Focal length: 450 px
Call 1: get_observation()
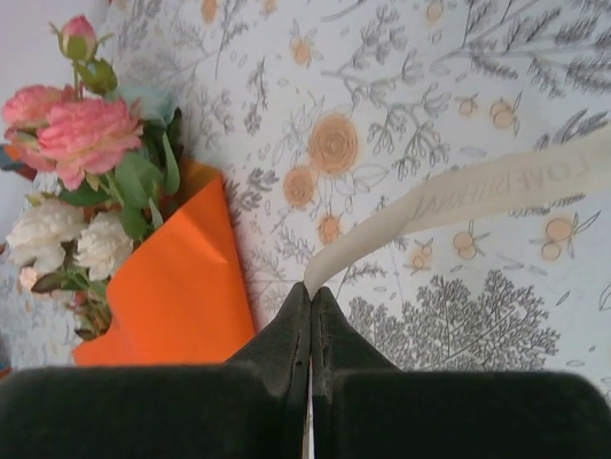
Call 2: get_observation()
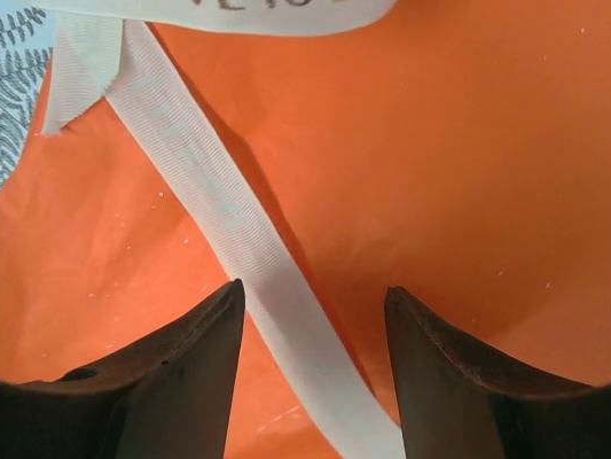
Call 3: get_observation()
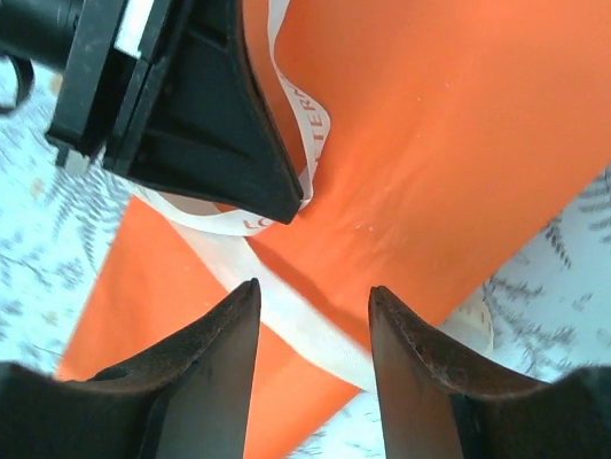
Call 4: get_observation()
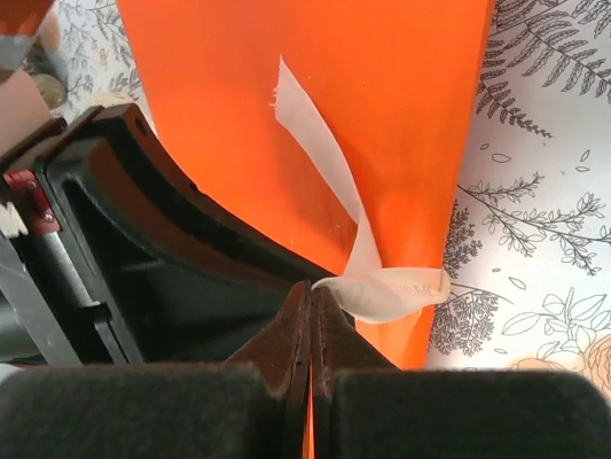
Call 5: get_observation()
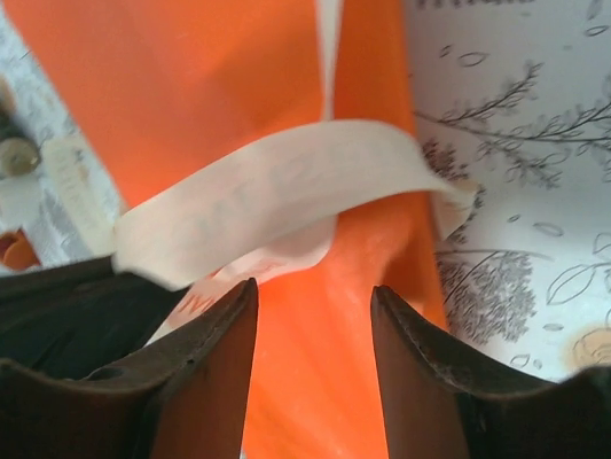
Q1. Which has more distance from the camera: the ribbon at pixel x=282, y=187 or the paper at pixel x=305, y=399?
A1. the paper

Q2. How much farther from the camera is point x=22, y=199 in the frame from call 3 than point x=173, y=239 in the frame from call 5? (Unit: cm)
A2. 22.1 centimetres

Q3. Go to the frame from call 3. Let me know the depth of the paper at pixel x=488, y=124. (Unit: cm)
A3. 19.2 centimetres

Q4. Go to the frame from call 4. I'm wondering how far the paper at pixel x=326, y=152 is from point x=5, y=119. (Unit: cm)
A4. 14.5 centimetres

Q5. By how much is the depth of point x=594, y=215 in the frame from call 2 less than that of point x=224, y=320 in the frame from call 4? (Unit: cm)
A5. 2.7 centimetres

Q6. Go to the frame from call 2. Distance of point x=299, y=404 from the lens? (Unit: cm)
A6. 16.4 centimetres

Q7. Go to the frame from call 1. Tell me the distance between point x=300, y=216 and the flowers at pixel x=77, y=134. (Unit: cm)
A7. 16.3 centimetres

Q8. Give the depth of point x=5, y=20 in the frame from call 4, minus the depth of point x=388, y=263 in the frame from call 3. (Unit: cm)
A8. -8.3 centimetres

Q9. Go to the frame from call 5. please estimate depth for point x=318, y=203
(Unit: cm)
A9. 11.2 centimetres

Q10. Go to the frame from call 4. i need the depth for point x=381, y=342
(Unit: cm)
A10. 23.0 centimetres

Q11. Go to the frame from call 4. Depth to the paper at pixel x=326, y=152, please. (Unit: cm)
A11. 24.0 centimetres

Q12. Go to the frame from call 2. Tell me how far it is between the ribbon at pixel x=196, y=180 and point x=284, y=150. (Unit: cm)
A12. 3.3 centimetres

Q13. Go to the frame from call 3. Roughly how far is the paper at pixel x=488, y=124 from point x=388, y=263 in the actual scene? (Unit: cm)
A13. 7.4 centimetres

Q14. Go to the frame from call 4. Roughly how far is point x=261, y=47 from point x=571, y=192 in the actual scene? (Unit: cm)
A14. 17.3 centimetres

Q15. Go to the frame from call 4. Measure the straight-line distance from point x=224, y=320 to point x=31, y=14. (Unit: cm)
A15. 11.0 centimetres

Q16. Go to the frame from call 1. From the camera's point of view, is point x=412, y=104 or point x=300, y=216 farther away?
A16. point x=300, y=216

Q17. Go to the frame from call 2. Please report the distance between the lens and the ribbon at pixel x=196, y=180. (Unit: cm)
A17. 15.8 centimetres

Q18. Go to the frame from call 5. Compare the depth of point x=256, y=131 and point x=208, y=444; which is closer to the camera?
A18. point x=208, y=444

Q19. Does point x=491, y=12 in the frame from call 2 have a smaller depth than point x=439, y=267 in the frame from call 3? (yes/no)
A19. yes

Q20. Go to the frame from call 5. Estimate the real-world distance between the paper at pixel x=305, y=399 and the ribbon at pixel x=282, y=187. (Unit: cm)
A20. 15.2 centimetres

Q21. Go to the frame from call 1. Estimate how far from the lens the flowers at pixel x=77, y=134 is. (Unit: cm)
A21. 31.3 centimetres

